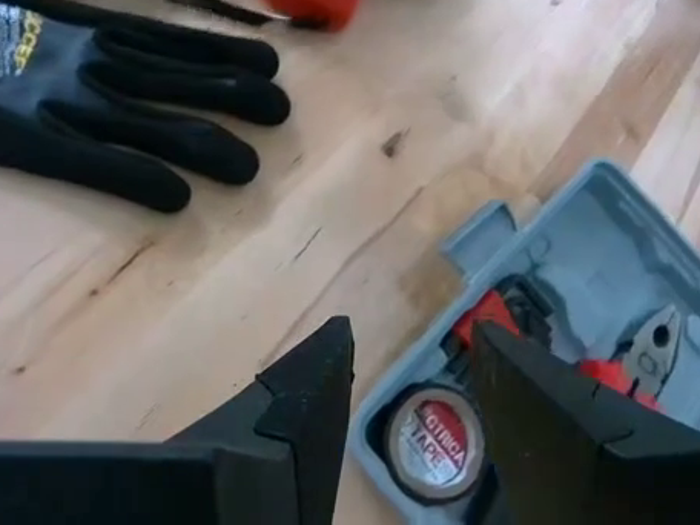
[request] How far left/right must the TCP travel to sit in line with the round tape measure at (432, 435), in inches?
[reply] right 0.6in
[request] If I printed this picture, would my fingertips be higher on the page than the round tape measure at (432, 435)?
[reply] yes
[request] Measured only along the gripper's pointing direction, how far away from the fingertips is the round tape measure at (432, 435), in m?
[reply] ~0.059m
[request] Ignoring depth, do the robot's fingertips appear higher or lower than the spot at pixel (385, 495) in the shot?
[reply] higher
